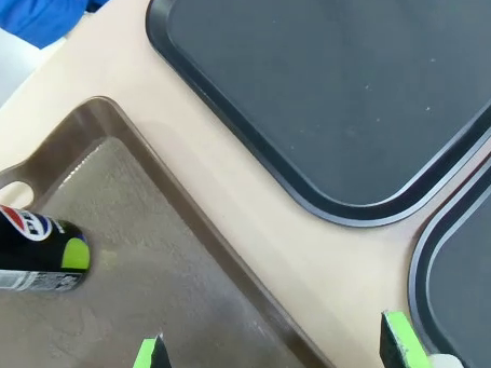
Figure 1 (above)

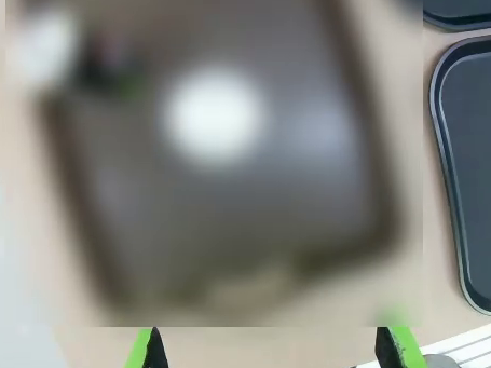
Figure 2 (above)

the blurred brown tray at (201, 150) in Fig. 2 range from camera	13.2 inches.
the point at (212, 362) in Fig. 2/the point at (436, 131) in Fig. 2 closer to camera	The point at (436, 131) in Fig. 2.
